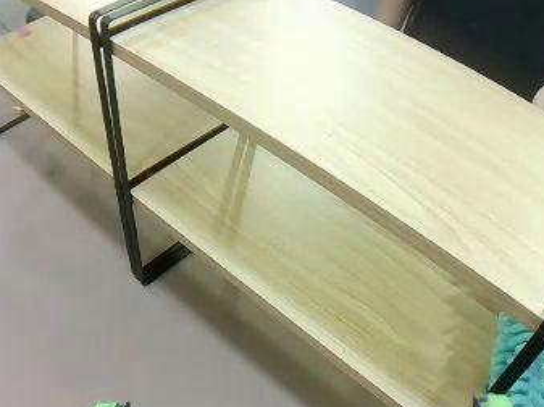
depth of the spot at (338, 385)
Measure in centimeters.
57.9cm
What is the true 3D distance from the spot at (338, 385) to the spot at (301, 79) in centimeters?
32.0cm
I'm trying to tell which is farther from the camera, the spot at (380, 49) or the spot at (5, 304).
the spot at (5, 304)
